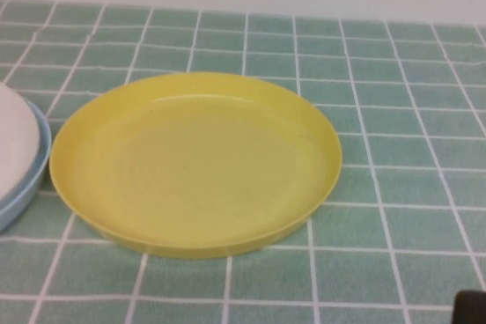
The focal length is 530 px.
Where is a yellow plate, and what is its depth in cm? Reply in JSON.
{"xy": [195, 160], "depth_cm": 38.5}
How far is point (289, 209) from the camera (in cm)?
34.9
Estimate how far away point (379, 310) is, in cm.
30.4
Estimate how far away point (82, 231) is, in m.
0.330
